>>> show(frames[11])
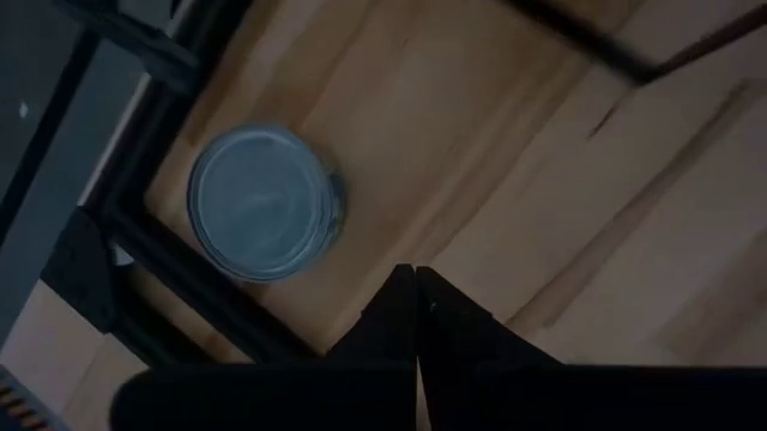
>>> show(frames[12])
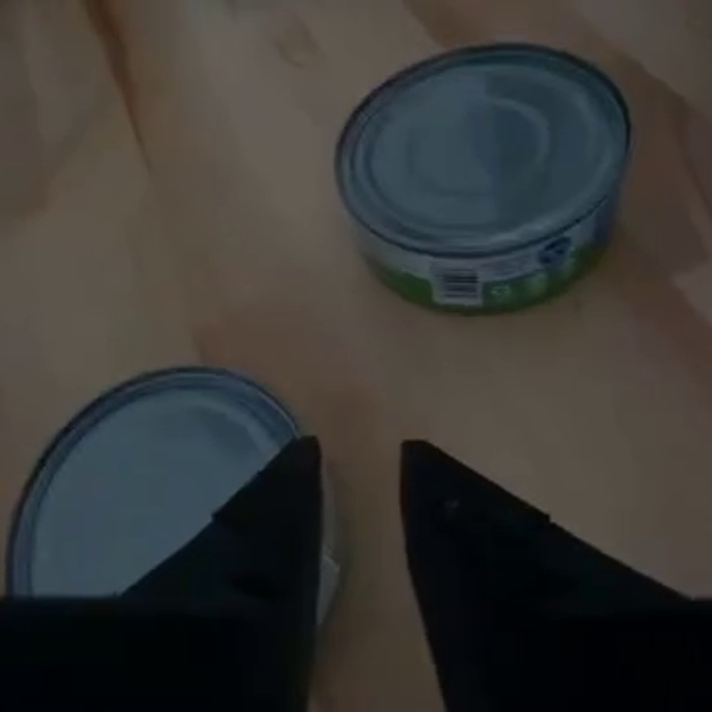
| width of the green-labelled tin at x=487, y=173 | 82 millimetres. |
